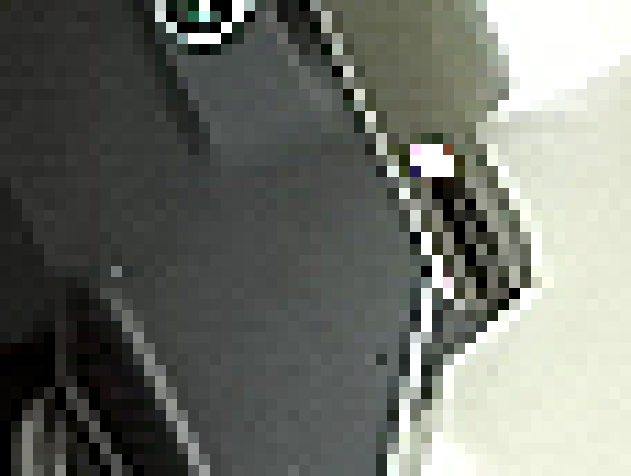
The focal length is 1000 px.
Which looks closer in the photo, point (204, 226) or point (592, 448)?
point (204, 226)

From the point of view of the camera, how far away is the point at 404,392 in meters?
0.61

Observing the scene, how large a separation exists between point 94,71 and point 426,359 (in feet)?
0.83

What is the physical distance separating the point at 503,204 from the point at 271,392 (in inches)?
7.69

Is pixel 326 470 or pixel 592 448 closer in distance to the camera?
pixel 326 470

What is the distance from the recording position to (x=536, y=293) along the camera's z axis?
2.977 feet

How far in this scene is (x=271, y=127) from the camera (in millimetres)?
567

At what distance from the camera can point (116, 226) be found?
61.3cm

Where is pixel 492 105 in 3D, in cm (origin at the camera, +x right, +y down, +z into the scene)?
(13.3, -10.5, 83.8)

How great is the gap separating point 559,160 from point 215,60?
0.38m

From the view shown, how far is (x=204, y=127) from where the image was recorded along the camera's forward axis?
1.887 ft

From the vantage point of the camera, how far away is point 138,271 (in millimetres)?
622

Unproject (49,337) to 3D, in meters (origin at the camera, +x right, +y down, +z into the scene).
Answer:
(-0.184, 0.071, 0.685)

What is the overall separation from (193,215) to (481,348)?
41.6 centimetres

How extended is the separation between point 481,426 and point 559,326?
12.5 centimetres

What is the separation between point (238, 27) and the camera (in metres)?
0.55

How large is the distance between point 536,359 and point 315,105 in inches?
18.02

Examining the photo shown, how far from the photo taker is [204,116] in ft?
1.88

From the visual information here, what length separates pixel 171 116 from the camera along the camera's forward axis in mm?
577

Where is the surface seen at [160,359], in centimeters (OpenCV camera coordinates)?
(-9.8, 7.8, 64.0)
